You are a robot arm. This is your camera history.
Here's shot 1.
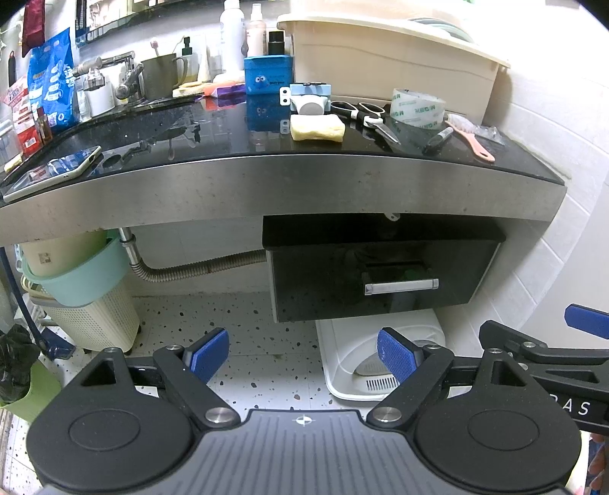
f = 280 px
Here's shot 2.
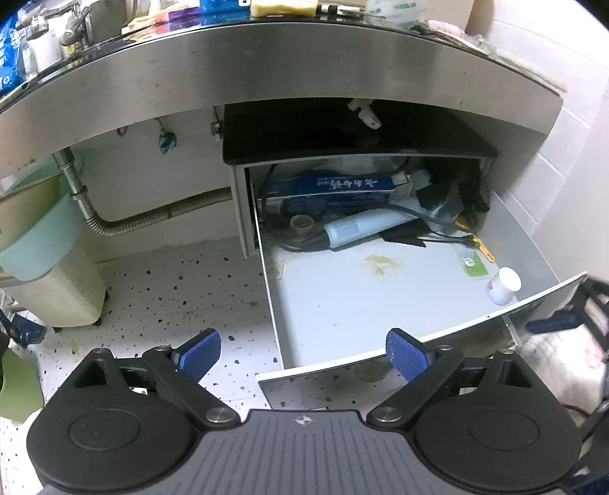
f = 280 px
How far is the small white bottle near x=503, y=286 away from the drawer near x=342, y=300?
24.6 centimeters
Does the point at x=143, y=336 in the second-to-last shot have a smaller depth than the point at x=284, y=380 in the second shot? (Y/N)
N
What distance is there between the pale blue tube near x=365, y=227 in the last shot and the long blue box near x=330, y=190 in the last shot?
7.6 centimeters
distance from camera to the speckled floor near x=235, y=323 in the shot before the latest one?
99.3 centimeters
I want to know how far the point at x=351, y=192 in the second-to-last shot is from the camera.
28.2 centimeters
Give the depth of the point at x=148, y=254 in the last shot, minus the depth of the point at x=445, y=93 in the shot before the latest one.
56.6 centimeters
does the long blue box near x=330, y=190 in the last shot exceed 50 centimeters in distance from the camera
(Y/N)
N
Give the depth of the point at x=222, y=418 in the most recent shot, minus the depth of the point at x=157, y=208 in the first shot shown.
-20.9 centimeters
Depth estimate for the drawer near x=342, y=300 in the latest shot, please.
36.9 centimeters
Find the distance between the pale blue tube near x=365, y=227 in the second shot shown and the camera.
40.7 centimeters
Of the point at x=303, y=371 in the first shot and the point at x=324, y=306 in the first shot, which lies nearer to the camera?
the point at x=324, y=306 in the first shot
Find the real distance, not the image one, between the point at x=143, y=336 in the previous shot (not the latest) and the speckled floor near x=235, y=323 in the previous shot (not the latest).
36.9 centimeters
